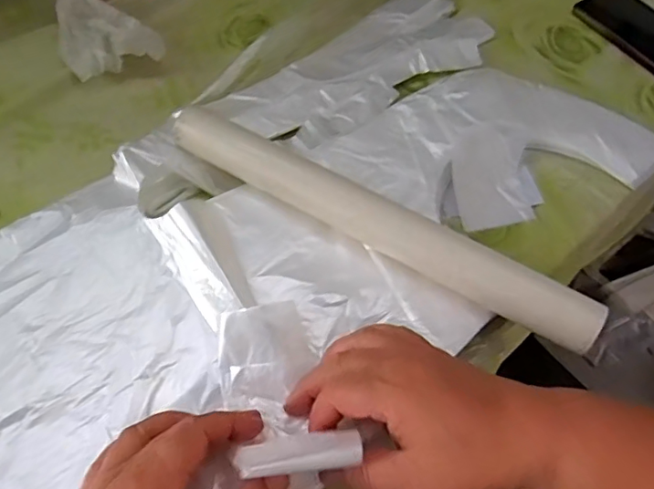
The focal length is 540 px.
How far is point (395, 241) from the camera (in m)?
0.403
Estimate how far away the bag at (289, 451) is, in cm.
28.8
